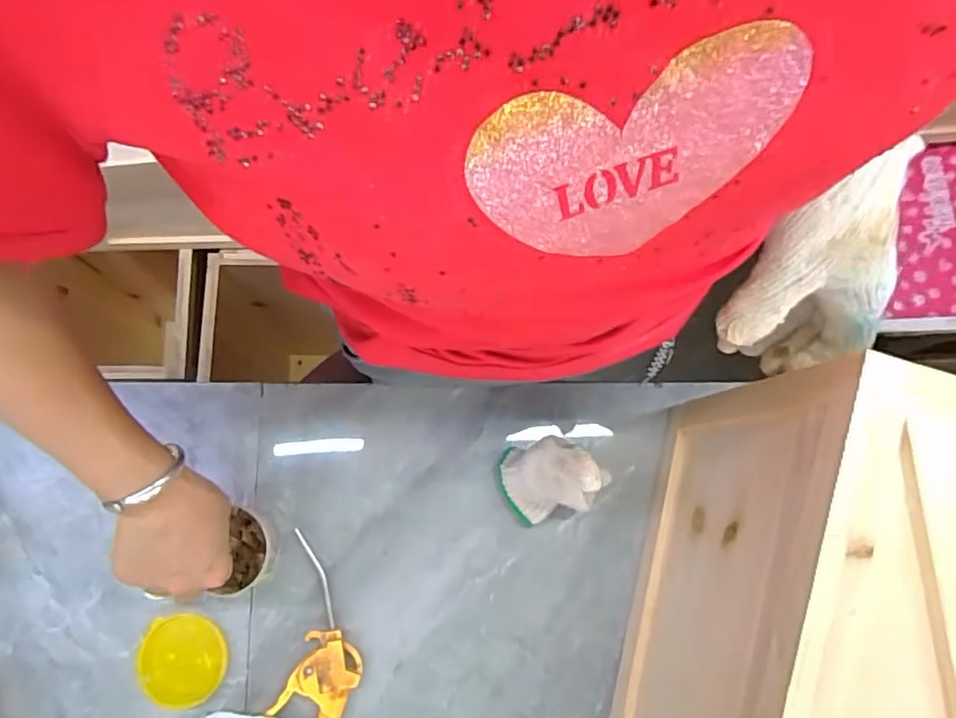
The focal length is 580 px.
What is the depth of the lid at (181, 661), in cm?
54.1
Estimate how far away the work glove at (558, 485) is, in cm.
49.9
